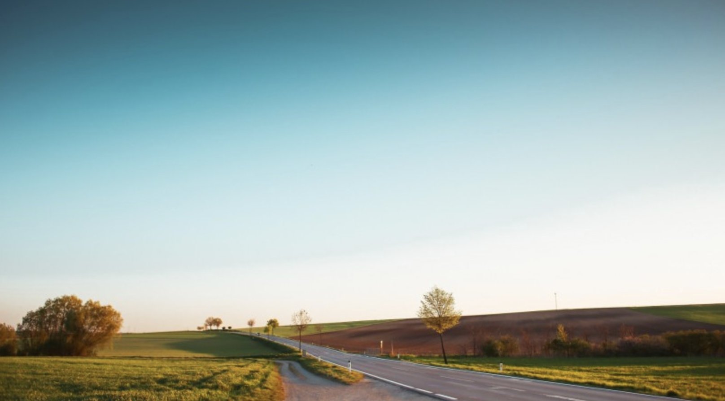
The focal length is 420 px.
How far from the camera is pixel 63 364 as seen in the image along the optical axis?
4675 cm

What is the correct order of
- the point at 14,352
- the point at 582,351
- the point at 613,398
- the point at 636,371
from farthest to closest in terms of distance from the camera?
the point at 14,352
the point at 582,351
the point at 636,371
the point at 613,398

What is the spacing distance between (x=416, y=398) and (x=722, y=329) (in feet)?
253

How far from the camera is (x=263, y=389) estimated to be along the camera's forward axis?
23.6 meters

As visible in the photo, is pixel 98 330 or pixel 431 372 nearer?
pixel 431 372

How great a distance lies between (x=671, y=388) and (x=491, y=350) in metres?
36.1

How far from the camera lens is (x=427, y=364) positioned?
44.1 metres

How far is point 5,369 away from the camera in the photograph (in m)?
38.7

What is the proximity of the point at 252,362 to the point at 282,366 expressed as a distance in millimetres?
7631

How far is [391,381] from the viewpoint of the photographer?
2673 cm

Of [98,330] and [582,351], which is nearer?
[582,351]

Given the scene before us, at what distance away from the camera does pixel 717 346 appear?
46.6 m

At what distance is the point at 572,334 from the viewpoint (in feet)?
249

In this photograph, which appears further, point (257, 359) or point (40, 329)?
point (40, 329)

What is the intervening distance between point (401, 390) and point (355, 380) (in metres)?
6.14

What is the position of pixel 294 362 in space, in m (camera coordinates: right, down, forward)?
(-8.39, 20.03, 52.41)

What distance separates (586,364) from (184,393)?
3714 cm

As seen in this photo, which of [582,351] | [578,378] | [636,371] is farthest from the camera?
[582,351]

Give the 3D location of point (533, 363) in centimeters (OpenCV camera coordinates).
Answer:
(1742, 1664, 4319)

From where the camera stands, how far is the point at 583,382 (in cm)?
2431

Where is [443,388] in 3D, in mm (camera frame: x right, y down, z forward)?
(4389, 10120, 22875)

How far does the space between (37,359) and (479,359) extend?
5567 cm

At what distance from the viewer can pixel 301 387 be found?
1027 inches
